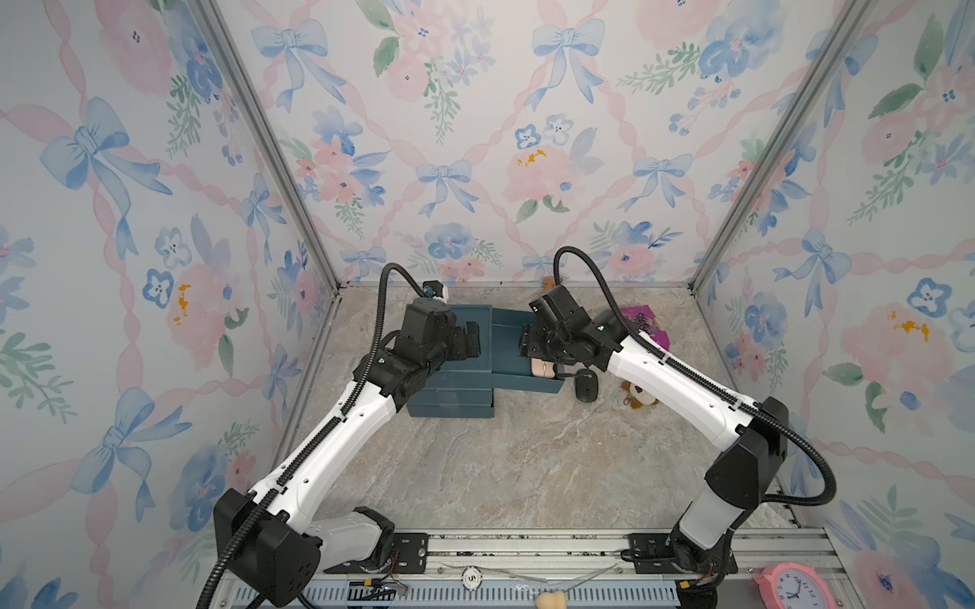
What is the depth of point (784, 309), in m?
0.90
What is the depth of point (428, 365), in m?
0.59
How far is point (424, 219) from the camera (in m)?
1.09
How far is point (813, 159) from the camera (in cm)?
82.0
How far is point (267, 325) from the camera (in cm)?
91.2
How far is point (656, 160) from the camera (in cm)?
96.0
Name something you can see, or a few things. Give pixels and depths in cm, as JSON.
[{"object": "aluminium base rail", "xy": [596, 559], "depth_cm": 76.7}]
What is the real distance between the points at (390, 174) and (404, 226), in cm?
16.5
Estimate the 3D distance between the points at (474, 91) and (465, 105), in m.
0.04
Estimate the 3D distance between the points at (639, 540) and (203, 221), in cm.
104.7
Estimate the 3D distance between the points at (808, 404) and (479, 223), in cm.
91.0
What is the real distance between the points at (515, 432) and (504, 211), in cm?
60.3
